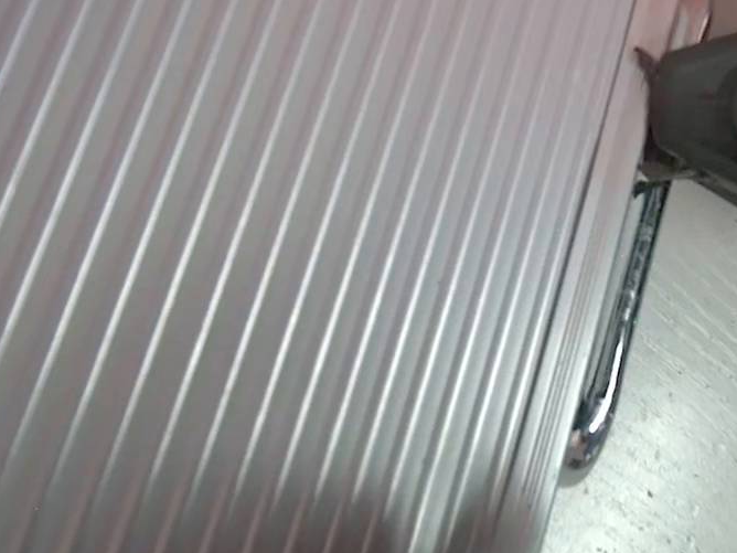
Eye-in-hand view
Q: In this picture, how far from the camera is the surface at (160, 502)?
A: Approximately 10.2 cm.
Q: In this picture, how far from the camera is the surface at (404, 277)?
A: Approximately 10.6 cm.
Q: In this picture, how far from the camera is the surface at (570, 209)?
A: Approximately 11.1 cm.
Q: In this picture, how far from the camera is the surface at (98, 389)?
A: Approximately 10.1 cm.
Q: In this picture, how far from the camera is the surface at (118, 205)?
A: Approximately 10.1 cm.
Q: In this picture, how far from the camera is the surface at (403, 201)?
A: Approximately 10.6 cm.
